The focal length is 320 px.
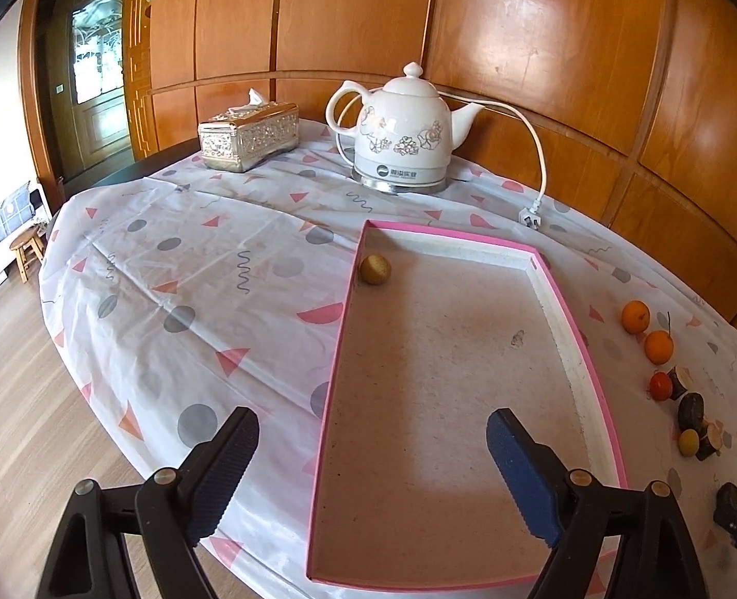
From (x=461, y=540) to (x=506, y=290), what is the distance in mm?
227

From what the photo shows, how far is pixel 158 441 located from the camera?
167mm

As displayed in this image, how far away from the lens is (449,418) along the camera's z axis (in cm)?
18.7

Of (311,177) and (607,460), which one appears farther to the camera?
(311,177)

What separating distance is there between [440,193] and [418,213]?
99mm

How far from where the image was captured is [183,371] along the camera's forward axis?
0.640 ft

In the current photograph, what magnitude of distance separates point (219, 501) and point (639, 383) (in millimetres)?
350

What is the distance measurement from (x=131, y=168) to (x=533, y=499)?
0.832 m

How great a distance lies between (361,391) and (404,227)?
0.584ft

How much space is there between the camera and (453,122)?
0.395m

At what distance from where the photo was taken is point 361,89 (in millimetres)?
393

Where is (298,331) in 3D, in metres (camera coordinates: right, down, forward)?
(-0.053, 0.024, 0.233)

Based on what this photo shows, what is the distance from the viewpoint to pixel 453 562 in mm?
119

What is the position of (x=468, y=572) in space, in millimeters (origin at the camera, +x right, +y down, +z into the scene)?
(53, 142, 114)

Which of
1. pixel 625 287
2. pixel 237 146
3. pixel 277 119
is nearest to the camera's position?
pixel 625 287

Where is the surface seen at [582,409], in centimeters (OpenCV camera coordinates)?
(15.9, 7.9, 18.6)

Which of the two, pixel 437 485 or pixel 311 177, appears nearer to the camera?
pixel 437 485

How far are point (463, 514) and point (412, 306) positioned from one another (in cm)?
16.5

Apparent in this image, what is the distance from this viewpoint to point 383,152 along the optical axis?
0.403 metres

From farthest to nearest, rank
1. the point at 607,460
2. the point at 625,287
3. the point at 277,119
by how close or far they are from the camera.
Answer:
the point at 277,119 > the point at 625,287 > the point at 607,460

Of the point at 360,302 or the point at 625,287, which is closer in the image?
the point at 360,302

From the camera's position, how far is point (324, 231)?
1.108 ft

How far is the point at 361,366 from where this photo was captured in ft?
0.693
